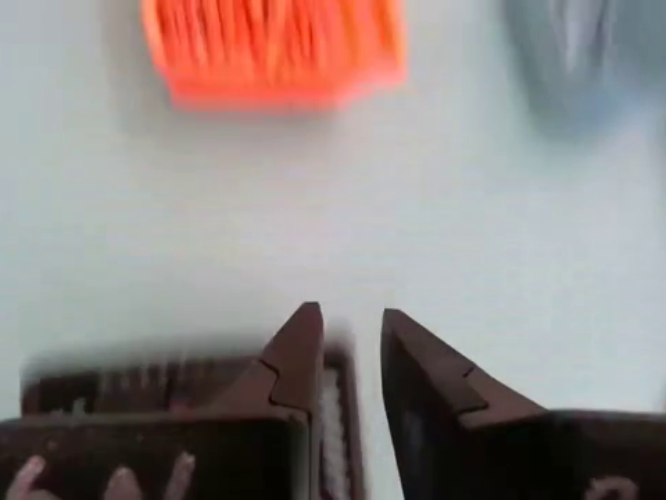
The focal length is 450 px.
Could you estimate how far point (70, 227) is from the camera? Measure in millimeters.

191 mm

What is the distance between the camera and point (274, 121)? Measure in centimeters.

23.4 cm

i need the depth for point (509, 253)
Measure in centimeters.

27.9 cm

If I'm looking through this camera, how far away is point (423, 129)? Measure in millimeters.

268 mm

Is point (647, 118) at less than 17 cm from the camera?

No

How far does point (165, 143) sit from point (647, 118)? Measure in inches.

13.5 in

